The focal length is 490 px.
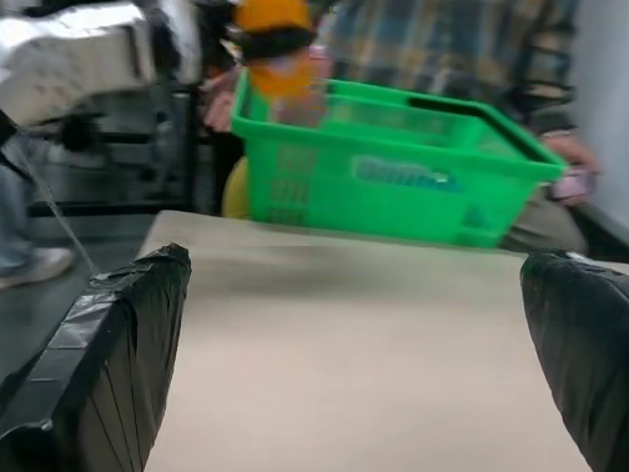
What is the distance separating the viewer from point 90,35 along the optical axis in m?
0.329

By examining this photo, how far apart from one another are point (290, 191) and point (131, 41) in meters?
0.278

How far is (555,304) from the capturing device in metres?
0.090

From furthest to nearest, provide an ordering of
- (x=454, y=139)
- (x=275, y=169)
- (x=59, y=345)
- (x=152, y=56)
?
(x=454, y=139)
(x=275, y=169)
(x=152, y=56)
(x=59, y=345)

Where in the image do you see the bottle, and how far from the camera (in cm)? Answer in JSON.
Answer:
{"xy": [272, 19], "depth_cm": 36.6}

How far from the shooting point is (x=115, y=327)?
0.067 metres

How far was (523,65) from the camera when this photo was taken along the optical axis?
953mm

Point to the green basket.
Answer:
(409, 184)

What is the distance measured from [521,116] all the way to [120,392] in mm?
1014

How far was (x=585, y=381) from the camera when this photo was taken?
0.259 feet

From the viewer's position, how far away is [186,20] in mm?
350

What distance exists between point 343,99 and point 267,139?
0.940 feet

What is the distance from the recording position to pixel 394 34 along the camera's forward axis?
2.874 feet

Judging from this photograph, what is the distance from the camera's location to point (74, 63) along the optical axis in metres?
0.333

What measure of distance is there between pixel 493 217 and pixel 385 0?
1.546ft

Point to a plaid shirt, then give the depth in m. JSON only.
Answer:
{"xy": [448, 0], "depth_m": 0.864}

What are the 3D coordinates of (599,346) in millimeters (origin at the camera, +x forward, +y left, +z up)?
(75, -44, -17)

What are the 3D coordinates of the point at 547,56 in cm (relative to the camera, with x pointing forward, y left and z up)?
(93.1, -44.5, 34.2)

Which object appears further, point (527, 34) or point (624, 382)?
point (527, 34)

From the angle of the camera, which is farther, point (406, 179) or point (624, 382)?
point (406, 179)
